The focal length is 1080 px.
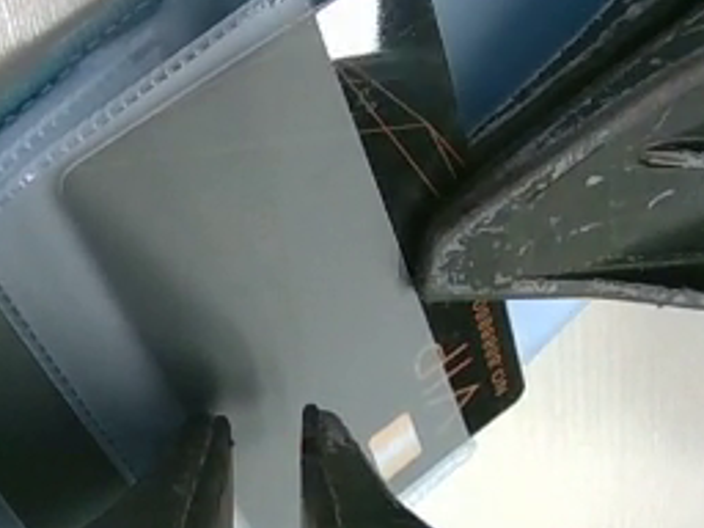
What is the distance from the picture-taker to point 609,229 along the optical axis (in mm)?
160

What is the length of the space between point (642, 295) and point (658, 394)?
0.117 metres

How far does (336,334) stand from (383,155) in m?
0.027

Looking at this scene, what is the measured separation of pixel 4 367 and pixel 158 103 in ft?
0.118

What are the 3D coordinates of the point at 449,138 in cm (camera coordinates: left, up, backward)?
(-1.4, 1.8, -16.1)

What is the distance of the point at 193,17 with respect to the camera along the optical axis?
0.128 m

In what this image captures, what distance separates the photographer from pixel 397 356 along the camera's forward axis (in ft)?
0.550

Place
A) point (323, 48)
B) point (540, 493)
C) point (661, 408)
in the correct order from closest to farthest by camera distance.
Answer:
point (323, 48) → point (540, 493) → point (661, 408)

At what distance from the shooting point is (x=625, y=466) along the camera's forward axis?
0.894 ft

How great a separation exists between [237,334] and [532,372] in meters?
0.097

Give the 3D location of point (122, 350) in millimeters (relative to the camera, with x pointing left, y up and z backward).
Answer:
(29, -11, -134)

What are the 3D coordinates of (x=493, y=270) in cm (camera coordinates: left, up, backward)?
(-2.0, -0.1, -15.9)

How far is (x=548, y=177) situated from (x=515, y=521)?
0.366 ft

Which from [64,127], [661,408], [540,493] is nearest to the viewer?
[64,127]

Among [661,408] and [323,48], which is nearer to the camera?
[323,48]

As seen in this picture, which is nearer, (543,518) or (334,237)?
(334,237)

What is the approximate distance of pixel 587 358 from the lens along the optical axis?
0.243m

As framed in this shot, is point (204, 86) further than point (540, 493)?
No

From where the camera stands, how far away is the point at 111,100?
0.122 m

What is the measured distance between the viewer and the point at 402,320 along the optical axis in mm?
166

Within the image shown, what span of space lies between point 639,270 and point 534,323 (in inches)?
1.84

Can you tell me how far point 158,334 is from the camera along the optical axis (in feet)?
0.450

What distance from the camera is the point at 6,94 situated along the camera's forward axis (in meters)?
0.124
